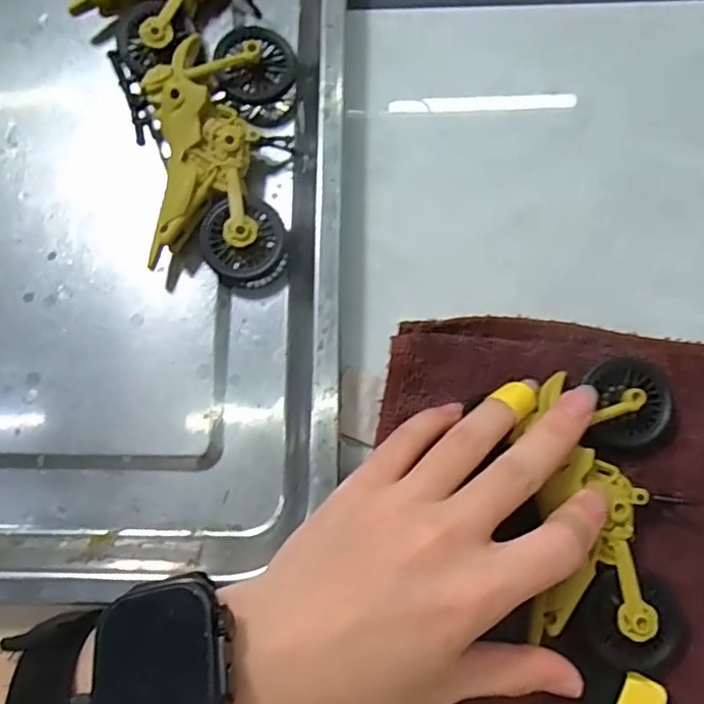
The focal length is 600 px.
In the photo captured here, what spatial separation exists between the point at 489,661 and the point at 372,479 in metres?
0.08

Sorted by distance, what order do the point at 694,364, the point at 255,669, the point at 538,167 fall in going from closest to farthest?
the point at 255,669 → the point at 694,364 → the point at 538,167

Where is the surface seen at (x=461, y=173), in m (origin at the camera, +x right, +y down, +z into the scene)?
(0.052, -0.084, 0.281)

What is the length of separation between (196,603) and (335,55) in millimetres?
235

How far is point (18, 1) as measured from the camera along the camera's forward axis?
0.980 feet

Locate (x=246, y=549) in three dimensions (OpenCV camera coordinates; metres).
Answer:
(-0.044, 0.083, 0.250)

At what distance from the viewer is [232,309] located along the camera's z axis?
0.27 meters

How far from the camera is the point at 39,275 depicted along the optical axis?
0.898 ft

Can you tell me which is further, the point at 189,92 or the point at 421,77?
the point at 421,77

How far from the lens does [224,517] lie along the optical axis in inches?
10.06

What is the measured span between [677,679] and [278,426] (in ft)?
0.62

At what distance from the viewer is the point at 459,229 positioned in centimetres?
27.6

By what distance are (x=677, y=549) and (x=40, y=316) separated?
292 mm

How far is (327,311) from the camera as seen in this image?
25.1 cm

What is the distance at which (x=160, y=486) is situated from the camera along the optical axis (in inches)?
10.20

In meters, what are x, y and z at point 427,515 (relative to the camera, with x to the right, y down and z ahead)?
(0.026, 0.056, 0.203)

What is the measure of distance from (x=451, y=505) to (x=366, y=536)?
0.03 metres

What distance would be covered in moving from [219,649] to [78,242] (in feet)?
0.63

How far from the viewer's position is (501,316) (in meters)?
0.26

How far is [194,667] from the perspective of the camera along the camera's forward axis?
0.584 ft

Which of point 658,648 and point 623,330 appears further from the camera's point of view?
point 623,330

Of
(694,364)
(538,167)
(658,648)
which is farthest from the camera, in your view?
(538,167)

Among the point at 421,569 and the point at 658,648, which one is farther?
the point at 658,648
